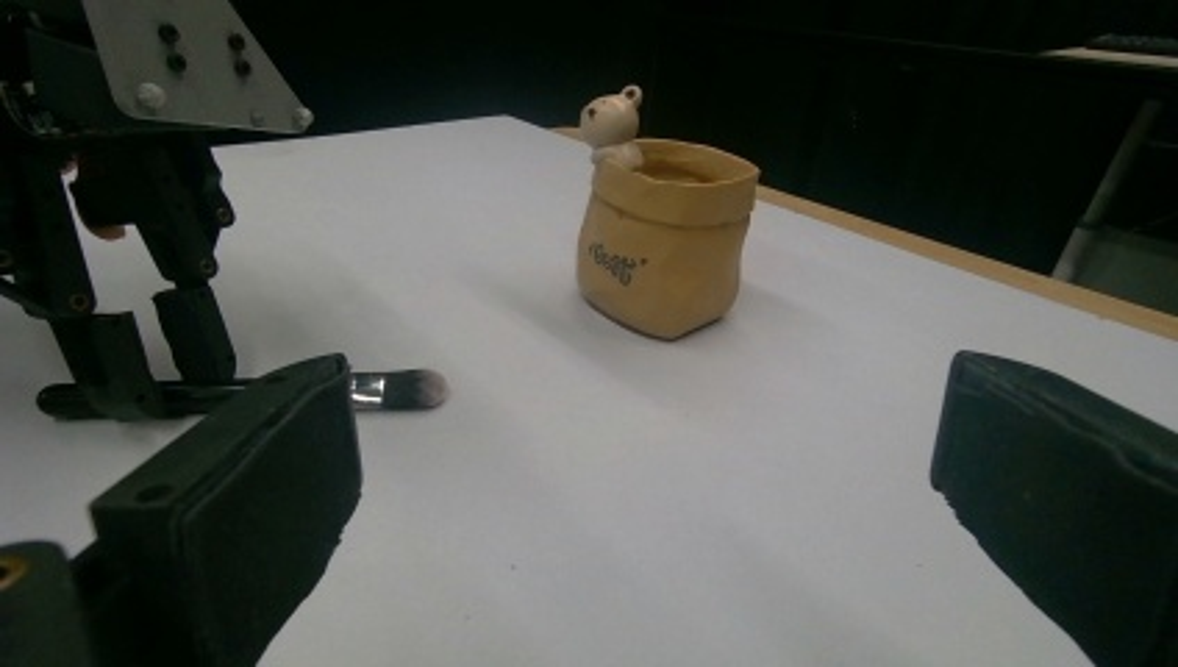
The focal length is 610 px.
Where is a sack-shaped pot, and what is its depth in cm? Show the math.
Position in the image: (665, 229)
Endpoints: (584, 223), (740, 252)
Span in pixels = sqrt((740 - 584)^2 + (252 - 223)^2) = 159 px
Real span: about 7.6 cm
Depth = focal length * real span / span in pixels = 610 * 7.6 / 159 = 29.2 cm
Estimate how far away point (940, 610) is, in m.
0.175
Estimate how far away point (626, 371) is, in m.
0.273
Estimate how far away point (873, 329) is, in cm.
31.8
